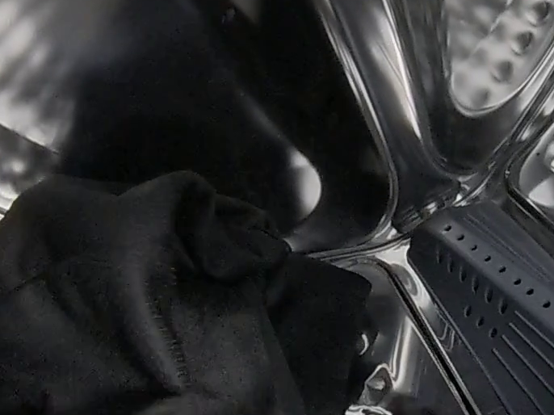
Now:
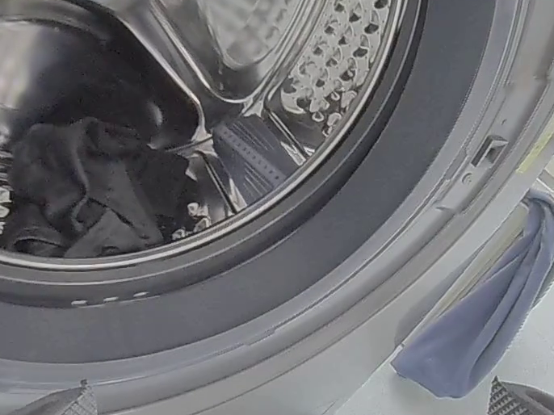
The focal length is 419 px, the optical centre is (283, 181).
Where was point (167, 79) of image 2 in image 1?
[345, 105]
